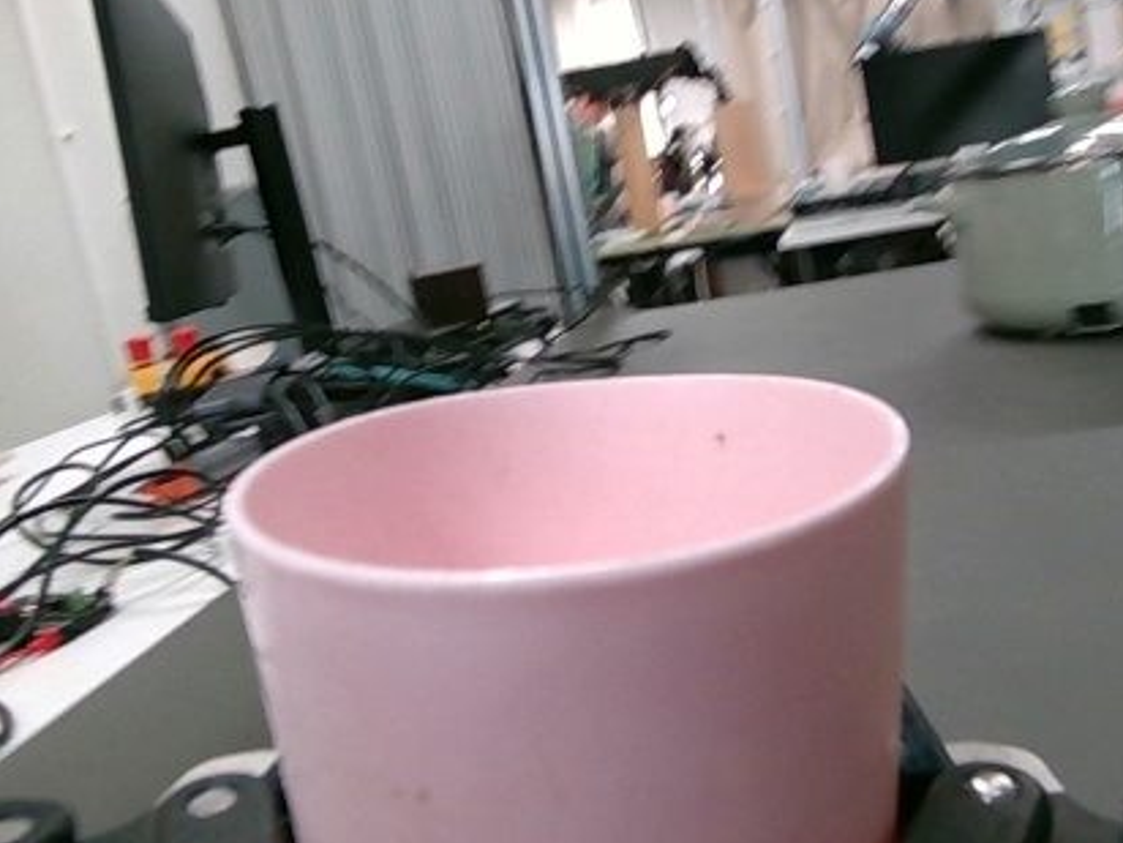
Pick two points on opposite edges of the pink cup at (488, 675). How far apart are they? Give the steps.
Physical size ≈ 6.4 cm
Edge pixels: (263, 675), (900, 675)
Apparent size = 900 − 263 = 637 px
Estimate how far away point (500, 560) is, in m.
0.145
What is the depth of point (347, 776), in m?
0.095
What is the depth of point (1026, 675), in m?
0.349
